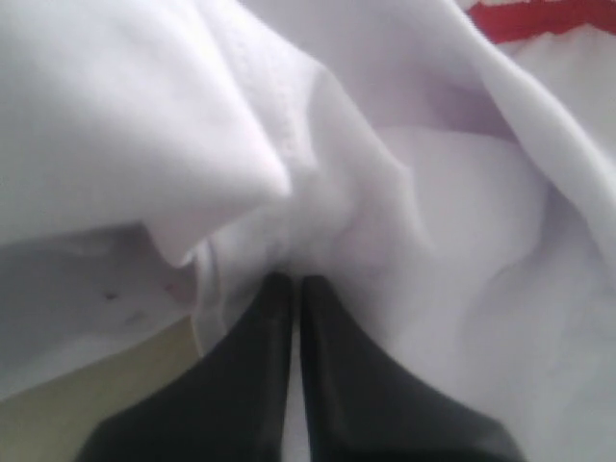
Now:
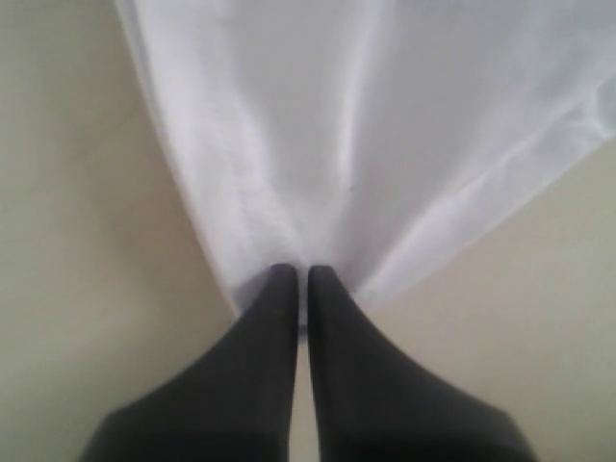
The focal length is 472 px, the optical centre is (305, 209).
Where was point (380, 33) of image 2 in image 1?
out of view
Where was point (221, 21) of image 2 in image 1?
out of view
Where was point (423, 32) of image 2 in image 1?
out of view
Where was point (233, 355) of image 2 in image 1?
on the gripper
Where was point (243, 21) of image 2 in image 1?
out of view
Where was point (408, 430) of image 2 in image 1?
on the gripper
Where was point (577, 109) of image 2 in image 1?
out of view
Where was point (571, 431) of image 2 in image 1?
out of view
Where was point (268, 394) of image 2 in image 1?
on the gripper
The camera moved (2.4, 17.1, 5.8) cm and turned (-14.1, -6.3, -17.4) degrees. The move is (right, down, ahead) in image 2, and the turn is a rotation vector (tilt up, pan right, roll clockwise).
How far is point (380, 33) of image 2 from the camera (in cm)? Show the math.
In image 1: out of view, so can't triangulate
Depth ≈ 12.2 cm
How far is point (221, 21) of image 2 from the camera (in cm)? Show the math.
In image 1: out of view, so can't triangulate
Depth ≈ 11.0 cm
